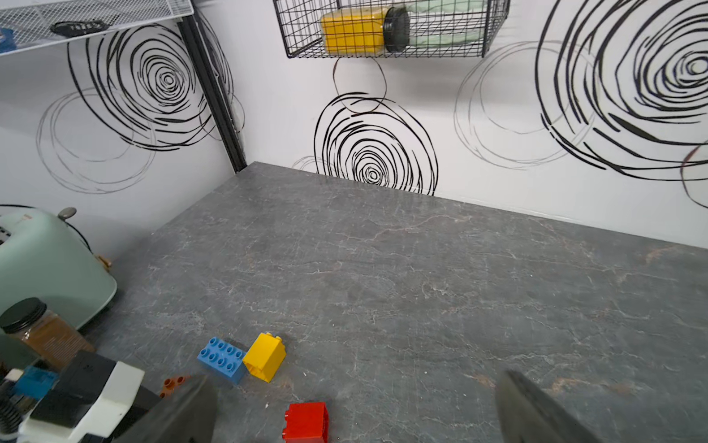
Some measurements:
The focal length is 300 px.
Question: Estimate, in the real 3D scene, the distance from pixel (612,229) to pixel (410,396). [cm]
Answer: 43.2 cm

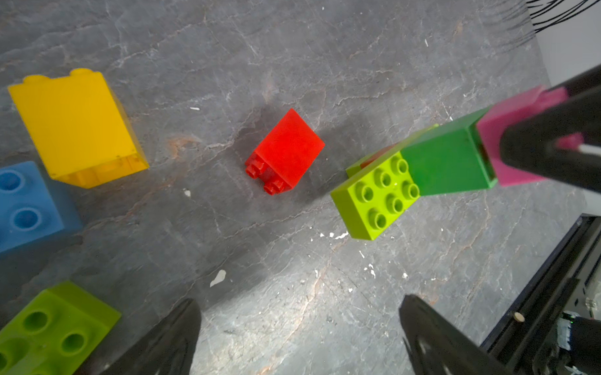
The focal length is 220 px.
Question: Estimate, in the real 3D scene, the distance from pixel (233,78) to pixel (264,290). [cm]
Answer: 14.2 cm

